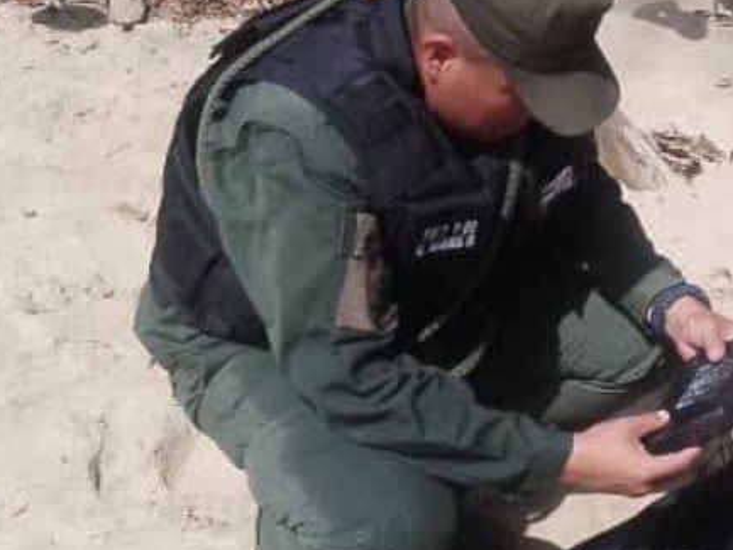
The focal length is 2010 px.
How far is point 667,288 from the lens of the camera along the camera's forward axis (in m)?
2.78

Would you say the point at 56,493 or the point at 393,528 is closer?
the point at 393,528

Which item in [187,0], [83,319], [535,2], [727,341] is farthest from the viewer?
[187,0]

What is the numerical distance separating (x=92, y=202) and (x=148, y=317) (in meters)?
0.93

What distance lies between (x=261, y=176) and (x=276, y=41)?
0.20m

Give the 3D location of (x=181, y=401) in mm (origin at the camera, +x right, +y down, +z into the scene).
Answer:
(-262, 181, 2855)

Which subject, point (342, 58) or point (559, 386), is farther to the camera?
point (559, 386)

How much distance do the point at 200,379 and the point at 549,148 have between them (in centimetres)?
59

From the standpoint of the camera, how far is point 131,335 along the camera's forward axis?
3.36 metres

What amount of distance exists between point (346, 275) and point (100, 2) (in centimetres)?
226

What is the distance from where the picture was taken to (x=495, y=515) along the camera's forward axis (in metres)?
2.93

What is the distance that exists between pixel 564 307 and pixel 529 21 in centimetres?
79

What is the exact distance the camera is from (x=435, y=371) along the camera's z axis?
2460 mm

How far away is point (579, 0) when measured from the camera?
221cm

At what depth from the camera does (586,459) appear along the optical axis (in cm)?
240

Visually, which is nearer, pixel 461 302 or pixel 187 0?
pixel 461 302

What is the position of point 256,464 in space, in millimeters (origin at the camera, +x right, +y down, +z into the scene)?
(-145, 250, 2642)

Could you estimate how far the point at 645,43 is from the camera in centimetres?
414

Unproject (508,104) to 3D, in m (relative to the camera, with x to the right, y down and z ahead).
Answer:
(0.17, -0.20, 2.34)

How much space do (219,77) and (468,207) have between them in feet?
1.14

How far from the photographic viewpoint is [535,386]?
9.71 ft

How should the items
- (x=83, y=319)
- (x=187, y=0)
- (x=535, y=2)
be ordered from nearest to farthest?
(x=535, y=2) → (x=83, y=319) → (x=187, y=0)

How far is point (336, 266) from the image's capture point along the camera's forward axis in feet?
7.71
